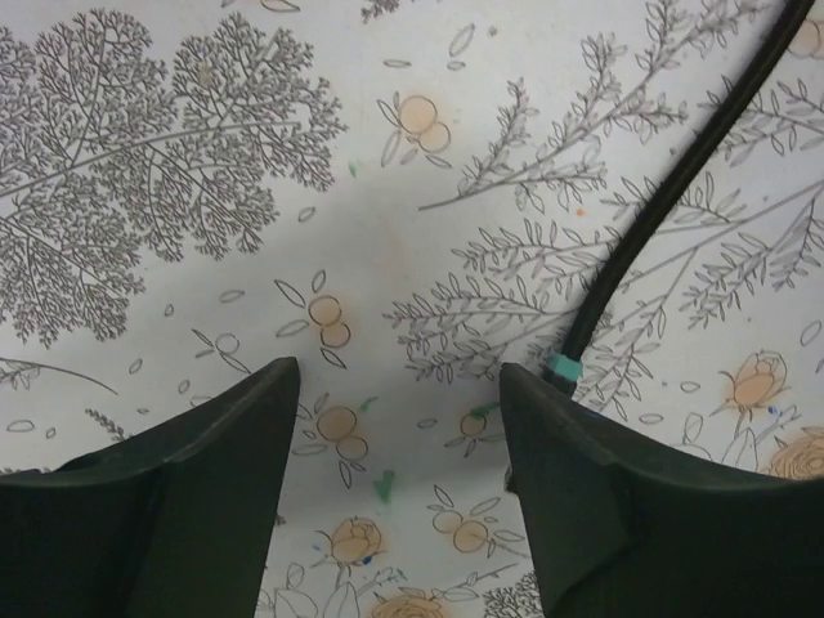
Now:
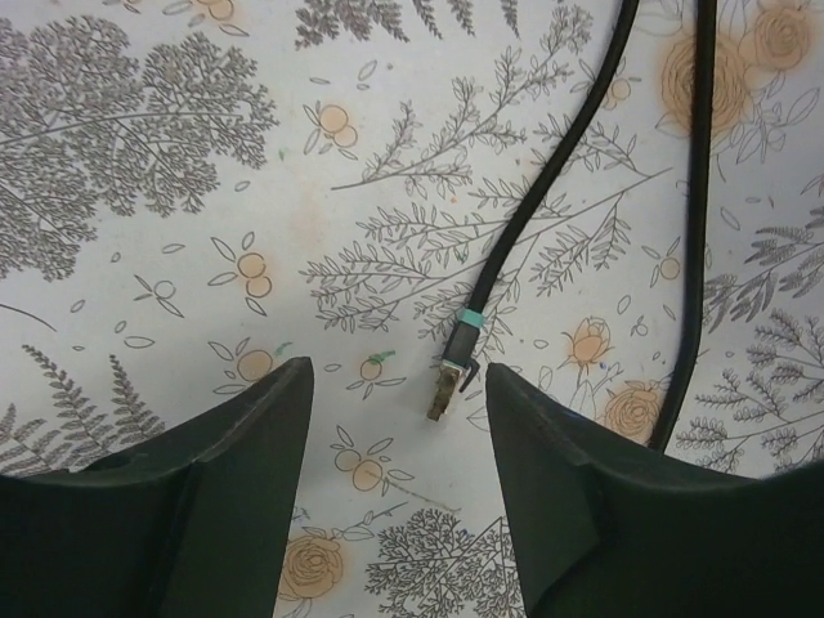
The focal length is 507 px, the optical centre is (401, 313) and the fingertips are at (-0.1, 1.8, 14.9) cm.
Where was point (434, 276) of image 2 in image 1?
[552, 311]
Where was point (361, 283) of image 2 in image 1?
[459, 325]
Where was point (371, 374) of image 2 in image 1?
[473, 429]
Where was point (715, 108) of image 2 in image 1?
out of view
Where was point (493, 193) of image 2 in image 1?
[636, 198]
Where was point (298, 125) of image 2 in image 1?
[371, 128]
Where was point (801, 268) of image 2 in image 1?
out of view
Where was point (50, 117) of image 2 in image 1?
[74, 149]
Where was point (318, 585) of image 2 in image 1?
out of view
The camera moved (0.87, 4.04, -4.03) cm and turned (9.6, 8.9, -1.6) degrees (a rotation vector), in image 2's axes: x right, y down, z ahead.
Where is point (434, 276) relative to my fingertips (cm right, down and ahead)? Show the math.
In image 1: (552, 311)
Lens distortion: small
With the camera's turn undone = (552, 311) rotated by (-9.6, -8.9, 1.6) degrees = (470, 399)
Parallax in y = 399 - 276 = 123 px
Pixels from centre = 399 - 313 = 86 px
Depth = (focal length * move down - pixels from centre * move ahead) / parallax = (507 * 4.04 - 86 * (-4.03)) / 123 = (2048.28 - (-346.58)) / 123 = 2394.86 / 123 = 19.5 cm
Right of the camera = (x - centre x) * depth / focal length = (434 - 401) * 19.5 / 507 = 1.3 cm
Down from the camera = (y - centre y) * depth / focal length = (276 - 313) * 19.5 / 507 = -1.4 cm
Offset = (right, down, depth) - fingertips = (1.3, -1.4, 19.5) - (-0.1, 1.8, 14.9) = (1.4, -3.2, 4.6) cm
Is that point where the fingertips would close? no
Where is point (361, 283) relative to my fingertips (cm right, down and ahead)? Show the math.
In image 1: (459, 325)
Lens distortion: small
With the camera's turn undone = (459, 325) rotated by (-9.6, -8.9, 1.6) degrees = (379, 412)
Parallax in y = 412 - 283 = 129 px
Pixels from centre = 412 - 313 = 99 px
Depth = (focal length * move down - pixels from centre * move ahead) / parallax = (507 * 4.04 - 99 * (-4.03)) / 129 = (2048.28 - (-398.97)) / 129 = 2447.25 / 129 = 19.0 cm
Right of the camera = (x - centre x) * depth / focal length = (361 - 401) * 19.0 / 507 = -1.5 cm
Down from the camera = (y - centre y) * depth / focal length = (283 - 313) * 19.0 / 507 = -1.1 cm
Offset = (right, down, depth) - fingertips = (-1.5, -1.1, 19.0) - (-0.1, 1.8, 14.9) = (-1.4, -2.9, 4.1) cm
Is that point where the fingertips would close? no
